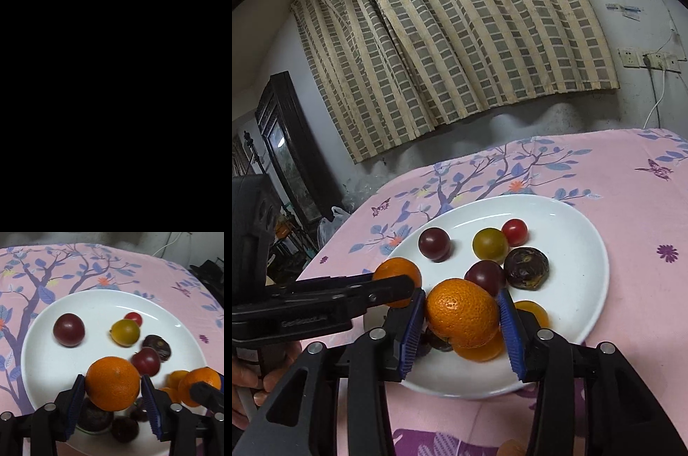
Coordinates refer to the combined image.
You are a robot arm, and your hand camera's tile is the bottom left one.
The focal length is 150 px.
Query: Estimate the distance from the camera to the orange at (112, 383). Answer in cm.
Result: Approx. 10.5 centimetres.
Query: How wide is the yellow-green fruit at (125, 332) where the fingers would close on it? Answer in cm.
Result: Approx. 3.9 centimetres.
Query: What's the camera depth reading for the dark red plum at (68, 330)? Answer in cm.
Result: Approx. 17.7 centimetres.
Query: Please tell me the depth of the yellow-green fruit at (125, 332) as seen from the camera. Answer in cm.
Result: Approx. 19.8 centimetres.
Query: how far away is the dark red plum at (68, 330) from the white plate at (90, 302)
Answer in cm.
Result: Approx. 8.4 centimetres.
